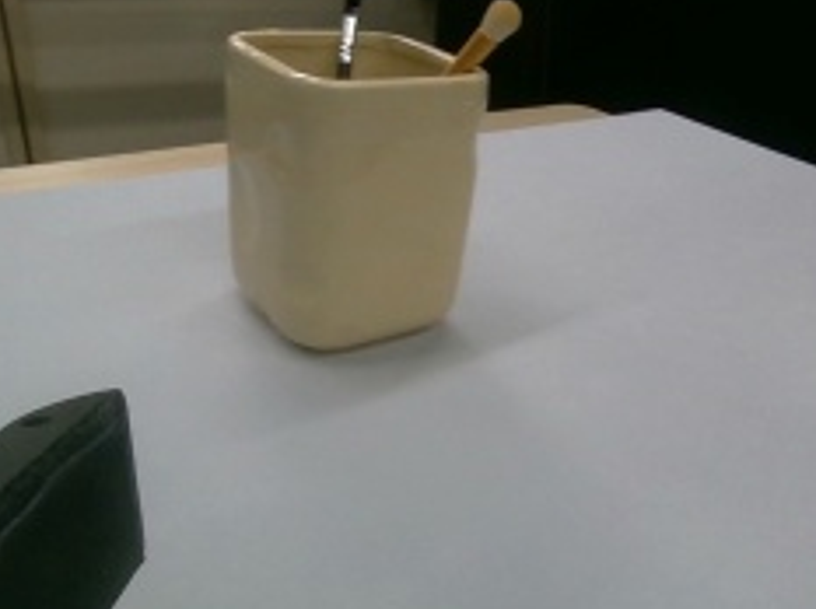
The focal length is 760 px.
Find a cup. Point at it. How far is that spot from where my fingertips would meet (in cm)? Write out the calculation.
Where the fingertips would meet: pixel (486, 417), depth ≈ 11.4 cm
Cup: pixel (351, 148), depth ≈ 25.9 cm
Forward = object depth − fingertip depth = 25.9 − 11.4 = 14.5 cm
Right of the fingertips ≈ -3.3 cm
Down from the fingertips ≈ -8.2 cm
Straight-line distance = √(forward² + right² + down²) = √(14.5² + (-3.3)² + (-8.2)²) = 17.0 cm
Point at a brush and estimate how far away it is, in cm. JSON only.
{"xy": [499, 19], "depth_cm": 27.2}
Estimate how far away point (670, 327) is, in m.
0.366
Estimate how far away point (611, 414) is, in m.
0.300
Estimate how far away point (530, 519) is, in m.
0.246
